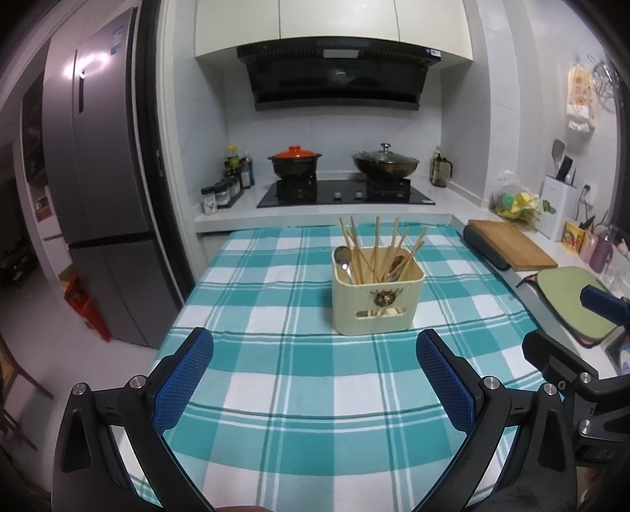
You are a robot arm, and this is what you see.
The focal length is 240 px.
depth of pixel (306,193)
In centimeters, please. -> The camera is 103.3 cm from pixel (306,193).
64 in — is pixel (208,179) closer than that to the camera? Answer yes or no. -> yes
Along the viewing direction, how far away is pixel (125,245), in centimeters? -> Roughly 86.4 cm from the viewpoint.
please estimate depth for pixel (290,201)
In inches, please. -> About 38.4 in from the camera.
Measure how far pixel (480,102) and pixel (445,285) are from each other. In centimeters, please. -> Just about 89.0 cm.
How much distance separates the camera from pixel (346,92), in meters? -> That's 1.003 m.
